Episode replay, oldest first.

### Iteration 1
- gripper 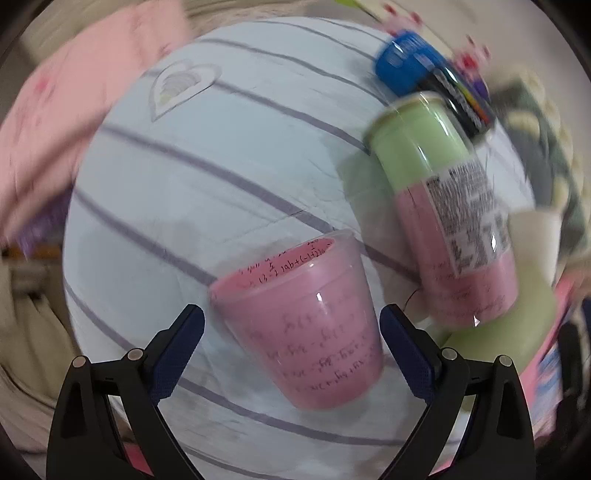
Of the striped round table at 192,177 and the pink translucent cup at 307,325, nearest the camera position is the pink translucent cup.

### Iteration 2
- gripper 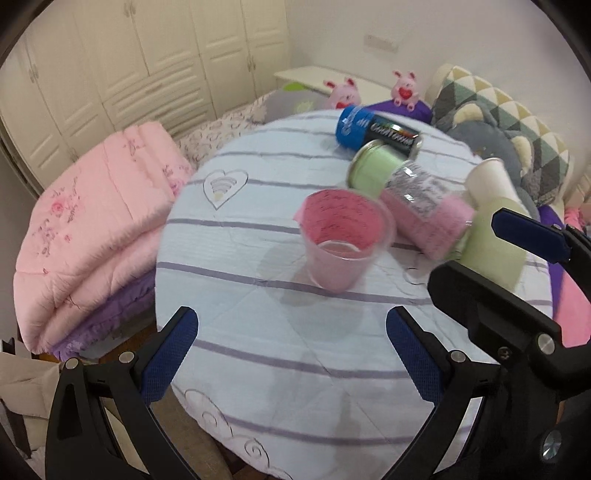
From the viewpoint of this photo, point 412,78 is 601 millimetres away.
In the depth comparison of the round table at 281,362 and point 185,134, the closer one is the round table at 281,362.
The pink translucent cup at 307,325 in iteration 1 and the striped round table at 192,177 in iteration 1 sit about 110 millimetres from each other.
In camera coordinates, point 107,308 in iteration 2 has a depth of 568 millimetres.
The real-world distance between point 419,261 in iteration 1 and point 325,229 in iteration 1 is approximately 61 millimetres.
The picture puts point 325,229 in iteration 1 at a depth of 134 millimetres.
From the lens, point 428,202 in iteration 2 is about 170 millimetres away.
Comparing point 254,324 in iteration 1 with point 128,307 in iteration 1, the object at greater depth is point 128,307 in iteration 1.
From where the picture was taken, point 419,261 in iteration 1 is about 119 millimetres away.
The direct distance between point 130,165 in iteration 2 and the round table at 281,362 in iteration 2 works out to 877 millimetres.
